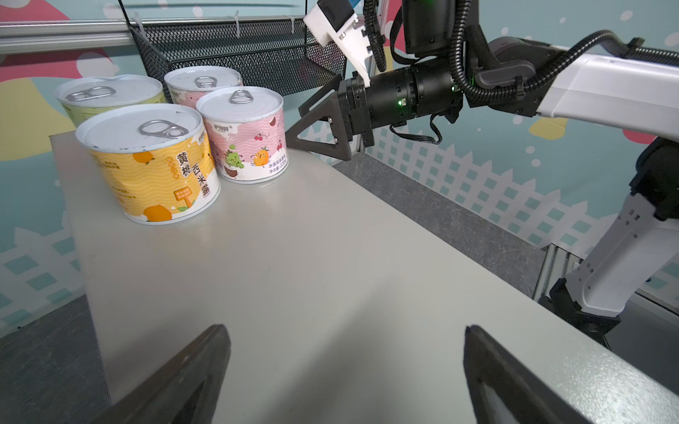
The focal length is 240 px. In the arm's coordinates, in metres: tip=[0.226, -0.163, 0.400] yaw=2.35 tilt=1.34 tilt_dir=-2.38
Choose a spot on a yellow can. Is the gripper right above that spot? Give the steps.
Yellow can: at (147, 143)
Going straight down, the gripper lands at: (337, 380)
Offset right in the picture ≈ -0.131 m
Offset up in the picture ≈ 0.107 m
Picture right, in the arm's axes = (cos(yaw), sin(yaw)) = (cos(2.35), sin(2.35)) = (-0.703, 0.711)
Picture up, in the arm's axes = (-sin(yaw), cos(yaw)) = (-0.711, -0.703)
Move = offset right * picture right + offset up * picture up = -0.131 * (-0.703, 0.711) + 0.107 * (-0.711, -0.703) = (0.016, -0.168) m
New position = tip + move = (0.226, -0.163) + (0.016, -0.168) = (0.242, -0.331) m
Length of the move = sqrt(0.016^2 + (-0.168)^2) = 0.169 m
Lined up (within 0.02 m)? 0.169 >= 0.02, so no
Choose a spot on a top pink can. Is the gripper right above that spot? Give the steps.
Top pink can: at (192, 81)
Going straight down, the gripper lands at: (337, 380)
Offset right in the picture ≈ -0.158 m
Offset up in the picture ≈ 0.231 m
Picture right, in the arm's axes = (cos(yaw), sin(yaw)) = (cos(2.35), sin(2.35)) = (-0.703, 0.711)
Picture up, in the arm's axes = (-sin(yaw), cos(yaw)) = (-0.711, -0.703)
Move = offset right * picture right + offset up * picture up = -0.158 * (-0.703, 0.711) + 0.231 * (-0.711, -0.703) = (-0.053, -0.275) m
New position = tip + move = (0.226, -0.163) + (-0.053, -0.275) = (0.173, -0.438) m
Length of the move = sqrt((-0.053)^2 + (-0.275)^2) = 0.280 m
Lined up (within 0.02 m)? 0.280 >= 0.02, so no
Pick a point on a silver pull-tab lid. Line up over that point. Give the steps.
Silver pull-tab lid: at (173, 131)
Going straight down, the gripper lands at: (337, 380)
Offset right in the picture ≈ -0.125 m
Offset up in the picture ≈ 0.128 m
Picture right, in the arm's axes = (cos(yaw), sin(yaw)) = (cos(2.35), sin(2.35)) = (-0.703, 0.711)
Picture up, in the arm's axes = (-sin(yaw), cos(yaw)) = (-0.711, -0.703)
Move = offset right * picture right + offset up * picture up = -0.125 * (-0.703, 0.711) + 0.128 * (-0.711, -0.703) = (-0.003, -0.179) m
New position = tip + move = (0.226, -0.163) + (-0.003, -0.179) = (0.223, -0.342) m
Length of the move = sqrt((-0.003)^2 + (-0.179)^2) = 0.179 m
Lined up already (within 0.02 m)? 0.179 >= 0.02, so no
